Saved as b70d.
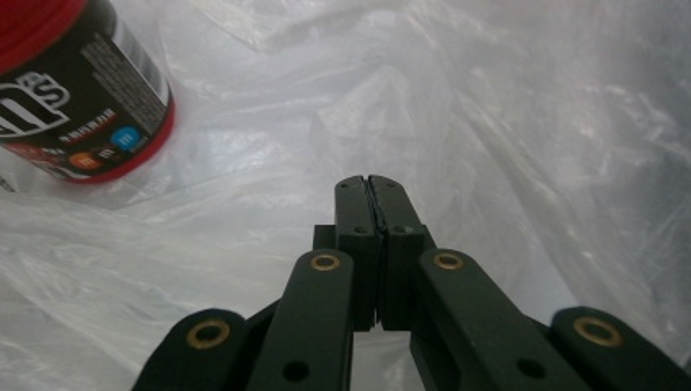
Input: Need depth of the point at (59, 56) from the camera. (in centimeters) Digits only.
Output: 10.6
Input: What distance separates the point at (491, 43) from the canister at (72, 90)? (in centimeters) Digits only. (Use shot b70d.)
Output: 17.0
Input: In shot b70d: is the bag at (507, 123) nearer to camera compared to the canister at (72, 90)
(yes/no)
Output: No
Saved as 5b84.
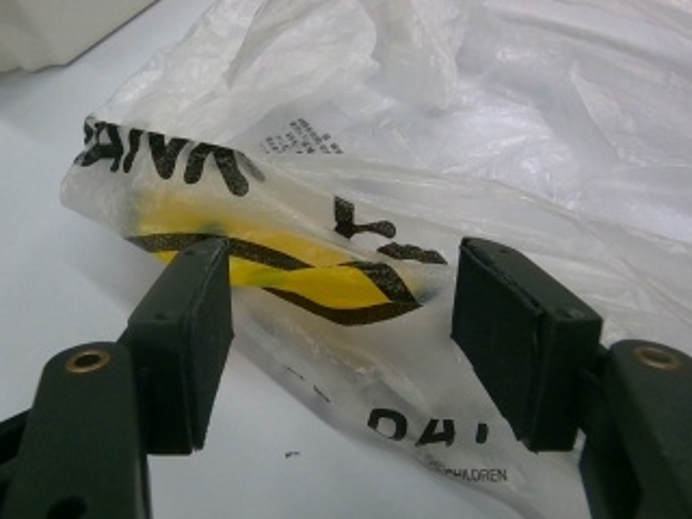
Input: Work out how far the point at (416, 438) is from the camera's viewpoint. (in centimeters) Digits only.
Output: 14.3
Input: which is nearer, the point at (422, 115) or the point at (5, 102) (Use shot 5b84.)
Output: point at (422, 115)
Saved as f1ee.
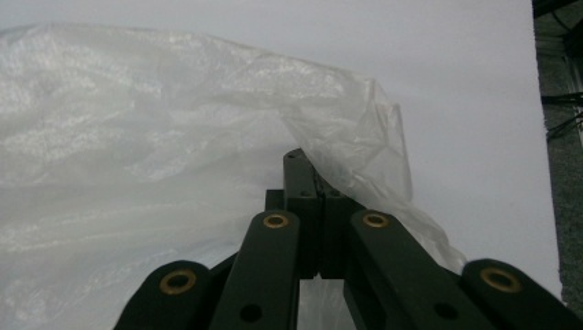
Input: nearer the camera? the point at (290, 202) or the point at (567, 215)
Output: point at (290, 202)
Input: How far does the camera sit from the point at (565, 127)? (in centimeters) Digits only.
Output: 85.9
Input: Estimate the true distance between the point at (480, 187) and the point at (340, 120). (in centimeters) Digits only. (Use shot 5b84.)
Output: 10.4
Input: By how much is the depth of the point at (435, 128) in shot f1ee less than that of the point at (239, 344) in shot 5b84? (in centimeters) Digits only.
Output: 4.9
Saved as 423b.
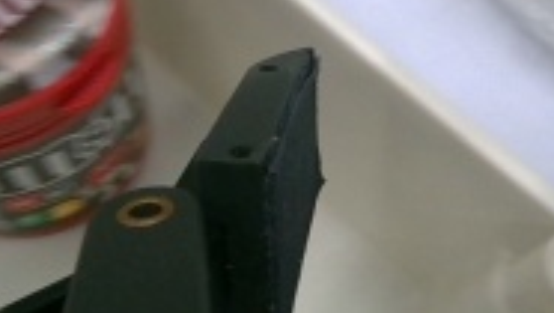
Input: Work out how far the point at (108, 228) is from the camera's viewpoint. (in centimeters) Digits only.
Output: 7.3
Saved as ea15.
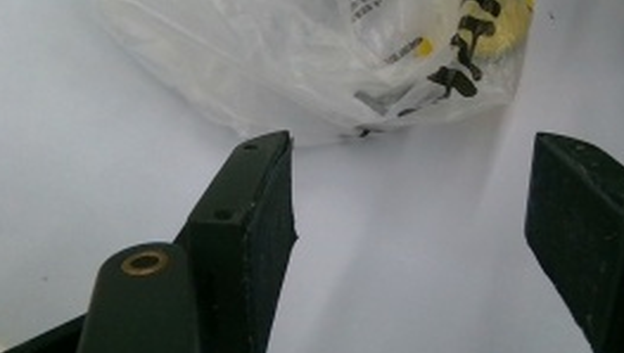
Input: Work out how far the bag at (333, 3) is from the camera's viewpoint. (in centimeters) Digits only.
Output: 19.6
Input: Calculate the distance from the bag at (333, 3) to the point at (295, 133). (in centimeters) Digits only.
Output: 5.3
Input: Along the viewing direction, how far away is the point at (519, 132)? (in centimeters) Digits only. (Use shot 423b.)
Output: 22.9
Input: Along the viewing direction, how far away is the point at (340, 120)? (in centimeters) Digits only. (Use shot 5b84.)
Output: 22.2
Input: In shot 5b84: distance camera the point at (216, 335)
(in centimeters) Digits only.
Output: 9.0
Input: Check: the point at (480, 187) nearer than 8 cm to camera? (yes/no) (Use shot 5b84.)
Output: No
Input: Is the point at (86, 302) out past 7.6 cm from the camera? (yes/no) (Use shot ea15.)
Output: Yes
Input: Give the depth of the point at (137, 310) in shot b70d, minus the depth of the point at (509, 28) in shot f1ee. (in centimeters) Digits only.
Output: -2.3
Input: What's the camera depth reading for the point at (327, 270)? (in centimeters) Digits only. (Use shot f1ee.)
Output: 8.2
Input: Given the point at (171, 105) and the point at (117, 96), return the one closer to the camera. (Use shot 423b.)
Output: point at (117, 96)
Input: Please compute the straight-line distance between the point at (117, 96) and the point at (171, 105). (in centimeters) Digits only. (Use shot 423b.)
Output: 6.3
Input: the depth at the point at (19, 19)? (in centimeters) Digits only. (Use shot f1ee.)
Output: 16.3
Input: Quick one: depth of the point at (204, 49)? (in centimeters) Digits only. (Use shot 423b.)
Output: 19.3
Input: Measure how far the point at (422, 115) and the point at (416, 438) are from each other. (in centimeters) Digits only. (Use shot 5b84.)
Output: 14.6
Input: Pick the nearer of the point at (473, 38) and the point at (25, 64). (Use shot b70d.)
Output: point at (25, 64)
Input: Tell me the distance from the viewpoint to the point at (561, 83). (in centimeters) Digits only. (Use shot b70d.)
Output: 15.4
